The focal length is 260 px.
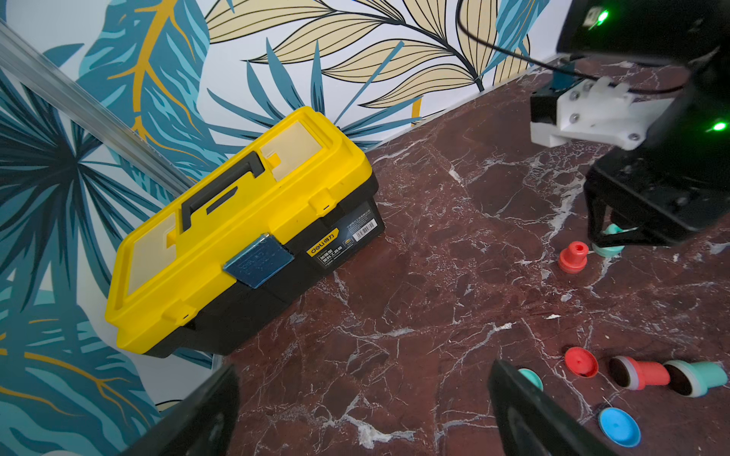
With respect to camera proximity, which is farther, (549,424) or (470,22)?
(470,22)

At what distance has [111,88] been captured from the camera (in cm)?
41.8

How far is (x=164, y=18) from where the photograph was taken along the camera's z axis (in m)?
0.377

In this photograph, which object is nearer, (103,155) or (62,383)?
(62,383)

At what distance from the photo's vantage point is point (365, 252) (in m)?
0.429

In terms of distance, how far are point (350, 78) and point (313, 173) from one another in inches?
11.22

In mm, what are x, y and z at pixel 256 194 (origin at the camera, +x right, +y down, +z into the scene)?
(-132, -37, 311)

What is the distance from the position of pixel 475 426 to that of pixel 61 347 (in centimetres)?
47.8

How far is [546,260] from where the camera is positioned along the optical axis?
0.328m

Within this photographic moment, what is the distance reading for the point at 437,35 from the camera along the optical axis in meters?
0.475

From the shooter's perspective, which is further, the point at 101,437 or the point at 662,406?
the point at 101,437

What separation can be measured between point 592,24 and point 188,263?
37.7 cm

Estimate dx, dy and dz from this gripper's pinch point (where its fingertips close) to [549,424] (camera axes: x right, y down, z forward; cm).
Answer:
(4.7, -0.3, -3.0)

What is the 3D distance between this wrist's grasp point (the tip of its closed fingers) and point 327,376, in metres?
0.293

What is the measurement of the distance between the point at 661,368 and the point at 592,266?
0.106m

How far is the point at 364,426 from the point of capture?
0.302 meters

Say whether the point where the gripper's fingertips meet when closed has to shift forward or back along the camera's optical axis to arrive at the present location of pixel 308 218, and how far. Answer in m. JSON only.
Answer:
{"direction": "forward", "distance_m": 0.219}

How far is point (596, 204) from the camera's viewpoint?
0.702 ft

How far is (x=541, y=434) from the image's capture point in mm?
69

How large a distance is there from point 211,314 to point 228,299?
28 millimetres

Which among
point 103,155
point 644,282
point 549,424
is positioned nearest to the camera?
point 549,424

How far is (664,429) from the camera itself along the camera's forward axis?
225mm

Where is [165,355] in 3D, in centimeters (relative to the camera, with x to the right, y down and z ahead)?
(-25.2, 15.3, 32.3)

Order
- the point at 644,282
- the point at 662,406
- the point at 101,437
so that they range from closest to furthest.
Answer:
the point at 662,406
the point at 644,282
the point at 101,437

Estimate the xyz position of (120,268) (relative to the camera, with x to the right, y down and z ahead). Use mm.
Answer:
(-314, 50, 328)

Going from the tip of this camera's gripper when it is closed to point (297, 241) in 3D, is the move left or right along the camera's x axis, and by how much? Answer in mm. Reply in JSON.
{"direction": "left", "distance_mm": 86}

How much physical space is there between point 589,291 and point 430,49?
0.454 metres
